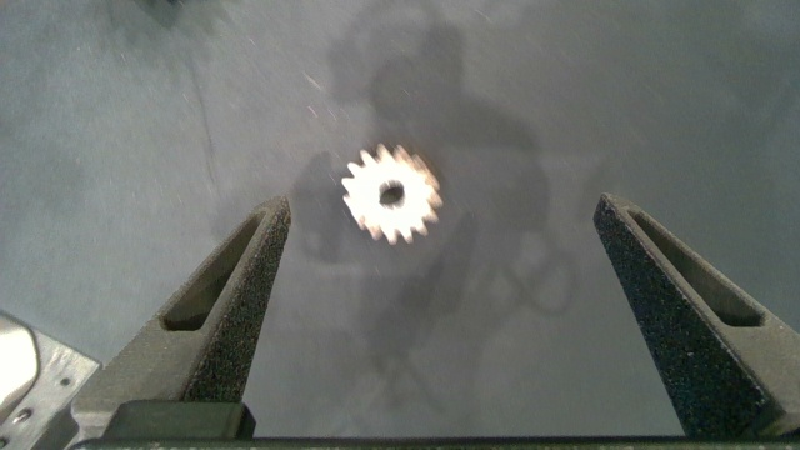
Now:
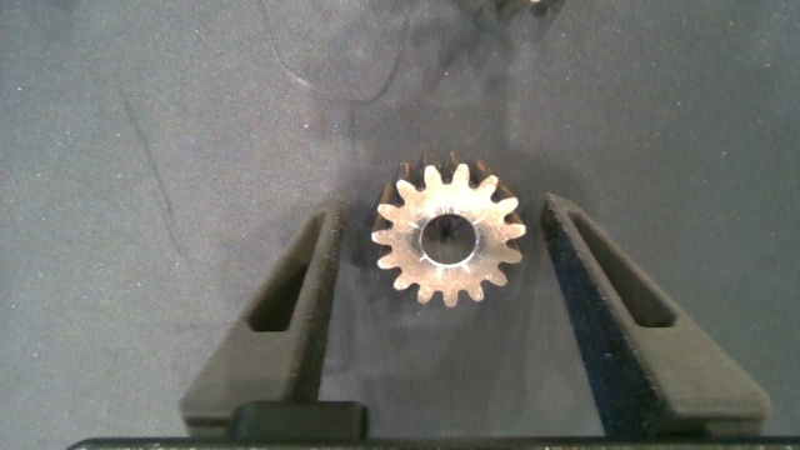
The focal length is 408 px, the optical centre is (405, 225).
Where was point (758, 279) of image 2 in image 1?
[581, 247]
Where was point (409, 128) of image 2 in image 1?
[375, 121]
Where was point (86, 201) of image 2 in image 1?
[154, 137]
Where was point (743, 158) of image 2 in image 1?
[575, 169]
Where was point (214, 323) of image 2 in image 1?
[228, 232]
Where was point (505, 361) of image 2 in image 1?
[420, 283]
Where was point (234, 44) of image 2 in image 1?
[272, 51]
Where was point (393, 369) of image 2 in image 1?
[346, 279]
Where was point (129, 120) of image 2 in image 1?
[194, 88]
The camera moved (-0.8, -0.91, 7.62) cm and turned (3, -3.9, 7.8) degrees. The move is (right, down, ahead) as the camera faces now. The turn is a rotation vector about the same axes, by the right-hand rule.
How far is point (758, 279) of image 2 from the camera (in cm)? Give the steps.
In image 1: (581, 247)
Lens distortion: small
Without the rotation = (581, 247) rotated by (-3, 3.9, -7.8) degrees = (618, 243)
Disparity in x = 618 - 758 = -140 px
Pixels from centre = 618 - 405 = 213 px
Depth = (focal length × move right - pixels from centre × move ahead) / disparity = (408 × (-0.8) - 213 × 7.62) / (-140) = (-326.4 - 1623.06) / (-140) = -1949.46 / (-140) = 13.9 cm
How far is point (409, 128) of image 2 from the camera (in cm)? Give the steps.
In image 1: (375, 121)
Lens distortion: small
Without the rotation = (375, 121) rotated by (-3, 3.9, -7.8) degrees = (391, 147)
Disparity in y = 147 - 128 = 19 px
Pixels from centre = 147 - 225 = -78 px
Depth = (focal length × move down - pixels from centre × move ahead) / disparity = (408 × (-0.91) - (-78) × 7.62) / 19 = (-371.28 - (-594.36)) / 19 = 223.08 / 19 = 11.7 cm
